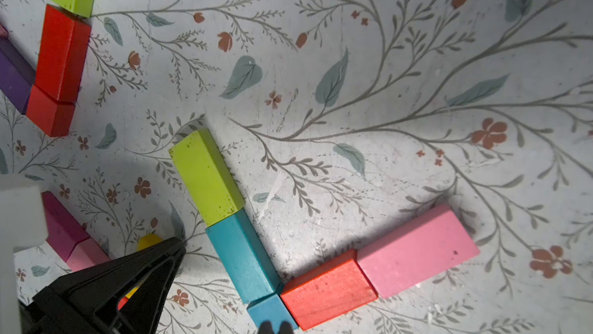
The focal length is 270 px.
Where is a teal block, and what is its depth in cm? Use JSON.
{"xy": [232, 234], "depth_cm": 19.4}
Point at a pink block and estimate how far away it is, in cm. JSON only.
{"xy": [429, 244], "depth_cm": 15.6}
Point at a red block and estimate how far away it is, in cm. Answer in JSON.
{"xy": [65, 31], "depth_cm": 20.3}
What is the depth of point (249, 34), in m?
0.18
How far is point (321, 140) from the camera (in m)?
0.18
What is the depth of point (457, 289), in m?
0.17
